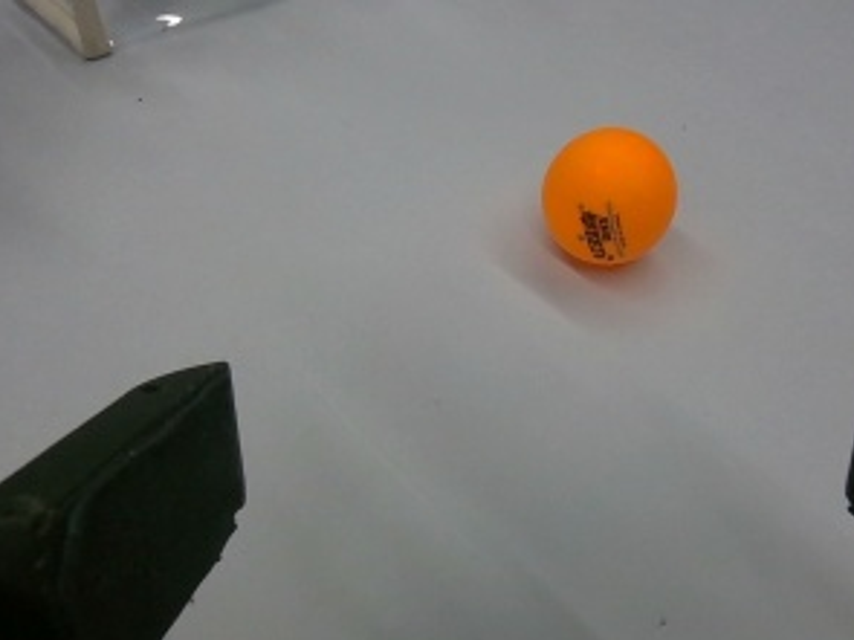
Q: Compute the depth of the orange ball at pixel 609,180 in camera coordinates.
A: I'd say 6.8 inches.
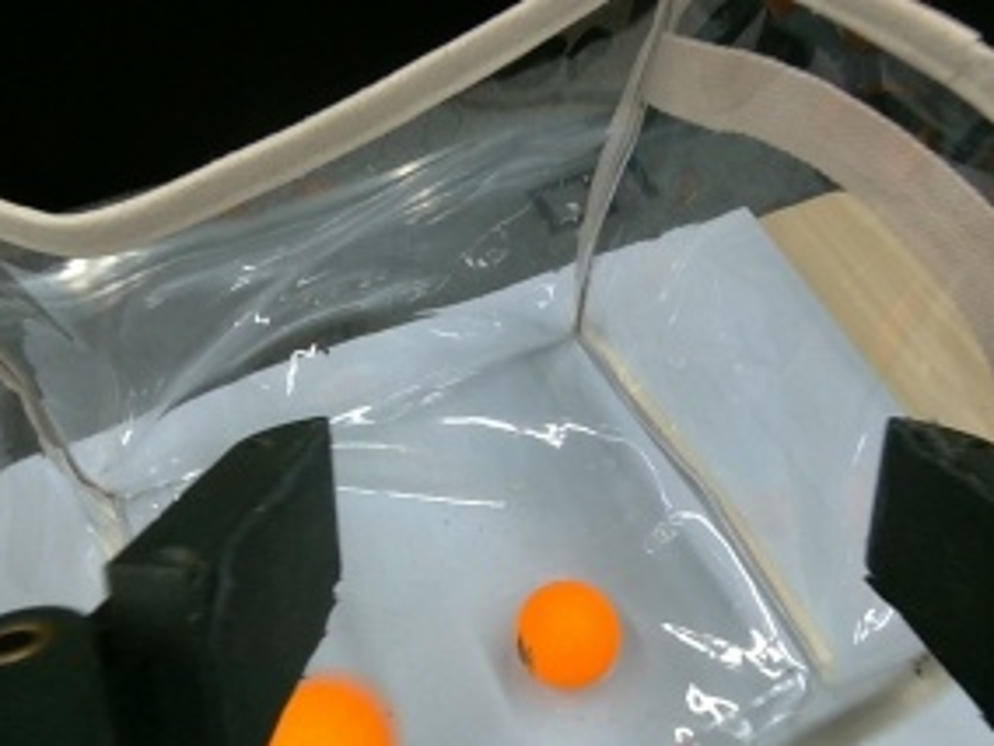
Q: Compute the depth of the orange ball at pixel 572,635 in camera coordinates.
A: I'd say 11.3 inches.
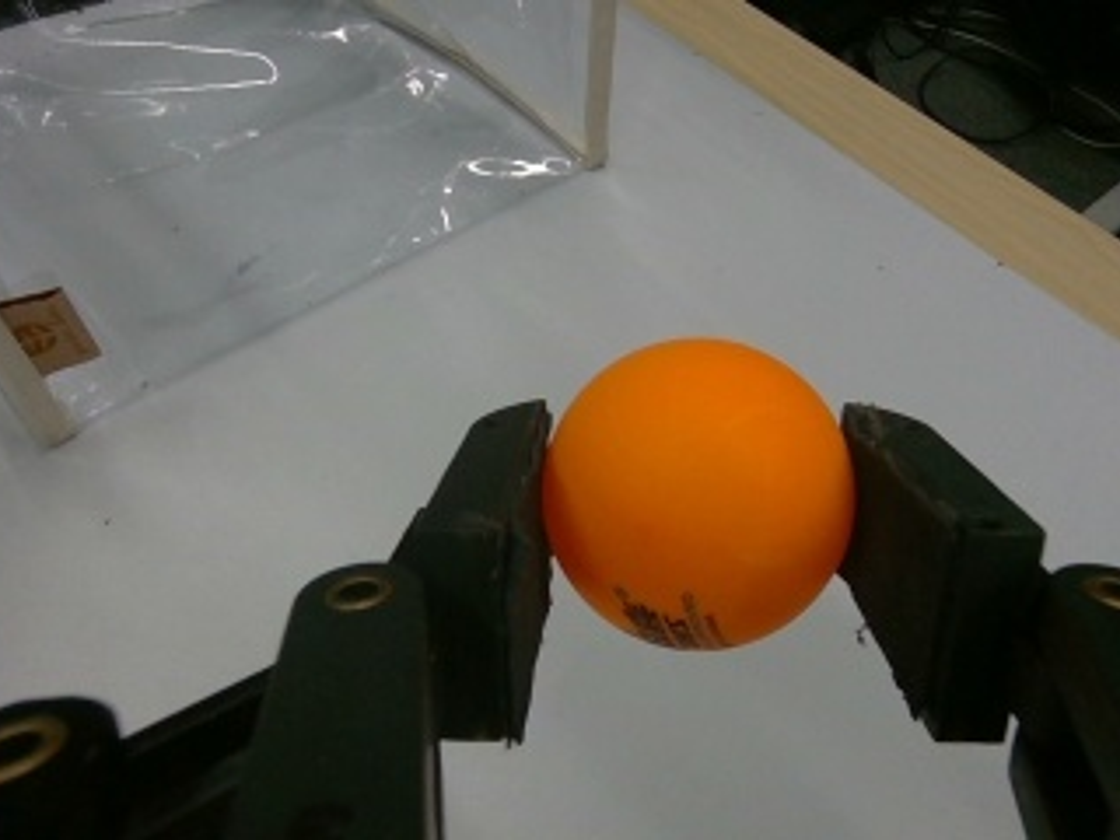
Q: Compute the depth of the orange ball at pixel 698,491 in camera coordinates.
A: I'd say 2.8 inches.
